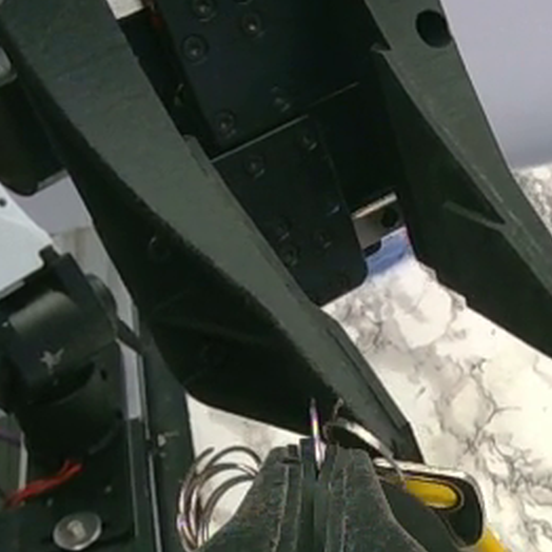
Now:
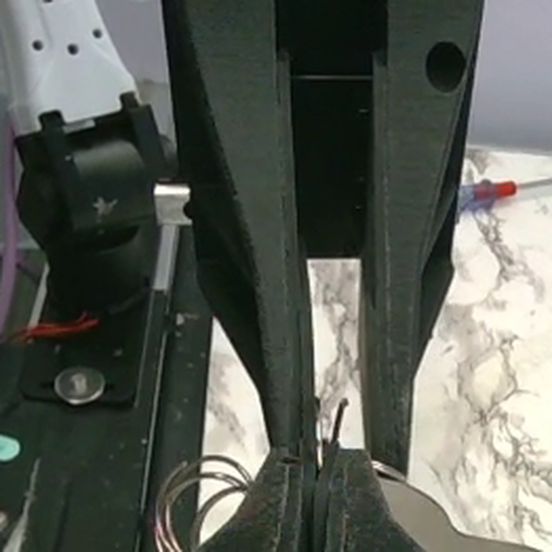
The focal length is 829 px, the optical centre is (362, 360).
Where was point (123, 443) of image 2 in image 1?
out of view
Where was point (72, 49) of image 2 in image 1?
out of view
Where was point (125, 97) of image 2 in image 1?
[44, 253]
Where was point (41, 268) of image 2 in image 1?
[17, 433]
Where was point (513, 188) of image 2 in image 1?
hidden
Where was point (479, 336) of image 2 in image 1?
[448, 369]
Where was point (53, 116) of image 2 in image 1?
out of view
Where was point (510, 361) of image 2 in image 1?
[484, 384]
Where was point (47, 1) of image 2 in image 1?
out of view
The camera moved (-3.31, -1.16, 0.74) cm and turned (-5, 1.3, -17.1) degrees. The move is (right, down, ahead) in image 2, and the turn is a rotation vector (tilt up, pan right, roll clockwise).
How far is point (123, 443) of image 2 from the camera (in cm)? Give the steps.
Same point in image 1: out of view, so can't triangulate
Estimated depth ~ 50.1 cm
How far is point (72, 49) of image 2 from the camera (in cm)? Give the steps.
Same point in image 1: out of view, so can't triangulate
Estimated depth ~ 45.1 cm
